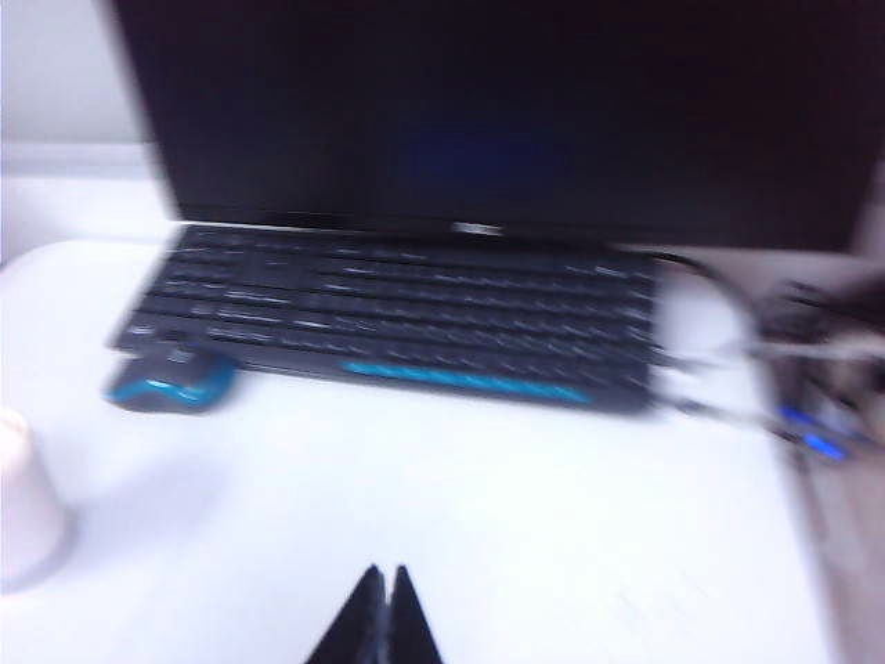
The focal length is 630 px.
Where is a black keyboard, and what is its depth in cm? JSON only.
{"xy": [477, 317], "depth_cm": 48.9}
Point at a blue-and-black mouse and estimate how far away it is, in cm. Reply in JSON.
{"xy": [173, 379], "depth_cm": 45.7}
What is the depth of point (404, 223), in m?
0.506
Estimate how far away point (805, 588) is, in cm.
34.1
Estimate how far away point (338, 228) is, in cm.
52.4
